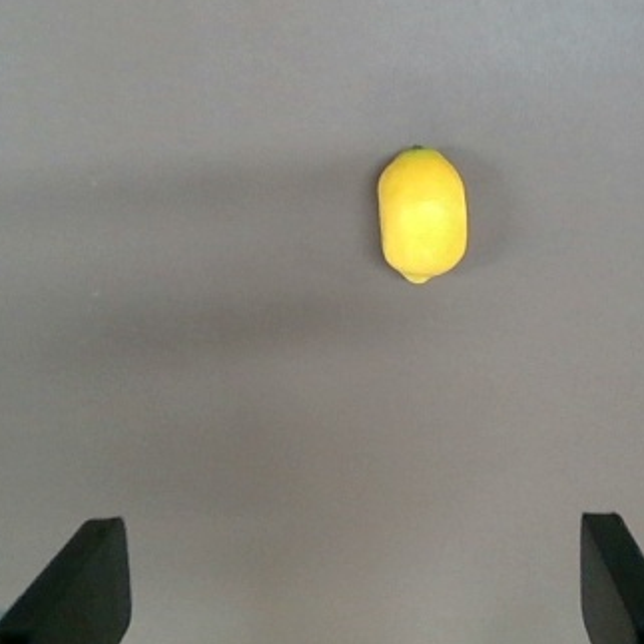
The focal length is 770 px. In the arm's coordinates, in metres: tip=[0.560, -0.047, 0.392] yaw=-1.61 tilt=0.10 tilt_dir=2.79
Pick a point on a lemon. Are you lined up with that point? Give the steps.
Lemon: at (423, 214)
Where the gripper would land: (399, 230)
Error right in the picture ≈ 0.016 m
Error up in the picture ≈ 0.011 m
Picture right, in the arm's axes = (cos(yaw), sin(yaw)) = (cos(-1.61), sin(-1.61)) = (-0.039, -0.999)
Picture up, in the arm's axes = (-sin(yaw), cos(yaw)) = (0.999, -0.039)
Move = error right × picture right + error up × picture up = 0.016 × (-0.039, -0.999) + 0.011 × (0.999, -0.039) = (0.010, -0.016) m
New position = tip + move = (0.560, -0.047) + (0.010, -0.016) = (0.570, -0.063) m
Distance to move = √(0.010² + (-0.016)²) = 0.019 m
Lined up (within 0.02 m)? 0.019 < 0.02, so yes
